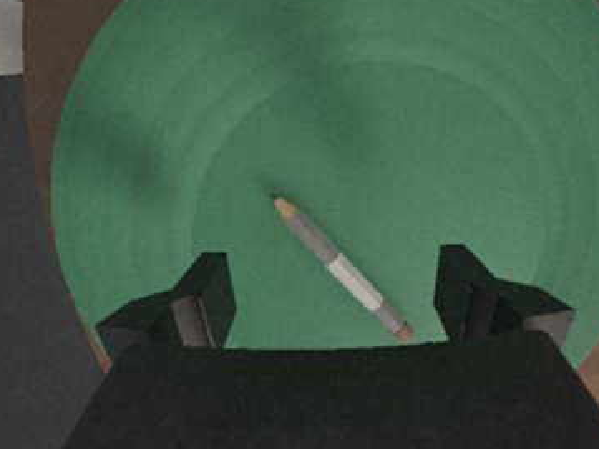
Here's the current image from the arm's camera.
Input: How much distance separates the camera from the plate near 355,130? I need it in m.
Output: 0.116 metres
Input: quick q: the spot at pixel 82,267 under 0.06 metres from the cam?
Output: no
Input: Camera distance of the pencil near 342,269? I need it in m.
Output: 0.129 metres
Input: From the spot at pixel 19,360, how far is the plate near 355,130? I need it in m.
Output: 1.856 metres
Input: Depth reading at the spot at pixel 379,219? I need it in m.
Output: 0.128 metres
